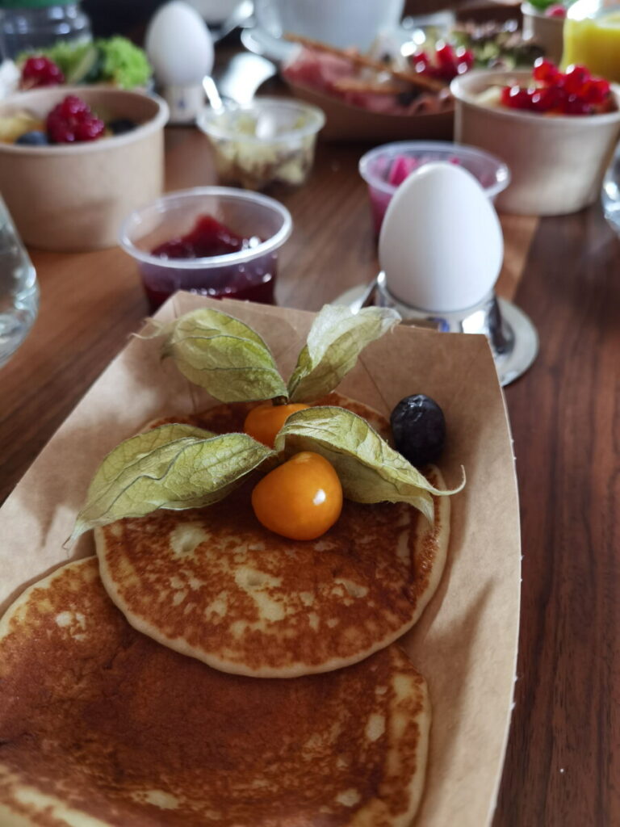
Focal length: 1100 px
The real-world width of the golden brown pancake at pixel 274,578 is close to 4.1 inches.
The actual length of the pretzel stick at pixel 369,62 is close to 3.6 inches.
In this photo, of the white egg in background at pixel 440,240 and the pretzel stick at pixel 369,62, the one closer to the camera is the white egg in background.
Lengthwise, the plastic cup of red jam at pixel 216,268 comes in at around 2.7 inches.
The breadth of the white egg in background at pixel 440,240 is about 1.8 inches.
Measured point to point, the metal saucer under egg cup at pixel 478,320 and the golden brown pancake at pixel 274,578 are 5.7 inches apart.
